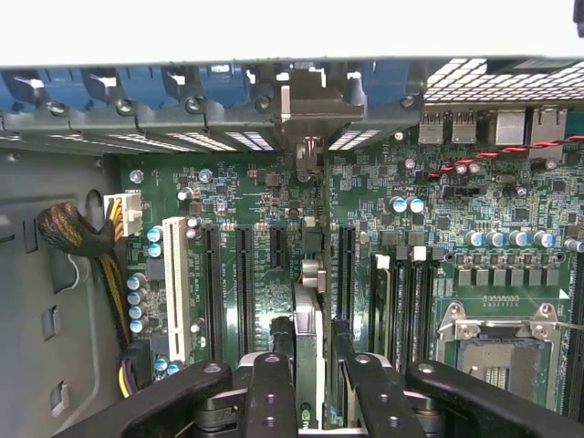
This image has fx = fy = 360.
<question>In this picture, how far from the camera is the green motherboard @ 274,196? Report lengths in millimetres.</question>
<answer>214 millimetres</answer>
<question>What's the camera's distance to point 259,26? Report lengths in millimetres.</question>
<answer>61 millimetres</answer>
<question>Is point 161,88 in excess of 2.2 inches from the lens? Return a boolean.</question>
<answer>true</answer>
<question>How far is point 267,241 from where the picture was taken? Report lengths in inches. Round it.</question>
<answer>9 inches</answer>
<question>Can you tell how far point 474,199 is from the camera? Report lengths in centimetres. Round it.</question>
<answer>21 centimetres</answer>
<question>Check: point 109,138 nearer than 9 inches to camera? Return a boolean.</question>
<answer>true</answer>
